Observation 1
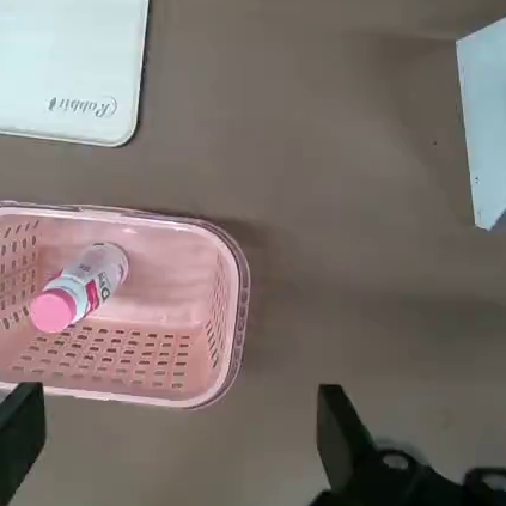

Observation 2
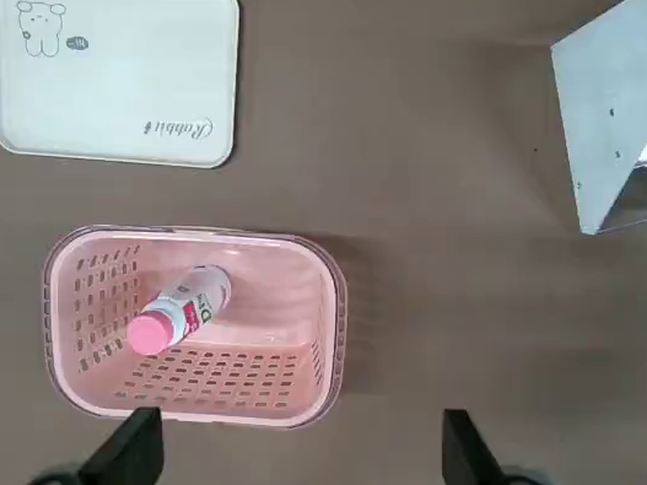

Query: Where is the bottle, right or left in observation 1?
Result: Left
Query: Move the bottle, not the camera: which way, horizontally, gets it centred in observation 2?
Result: Right
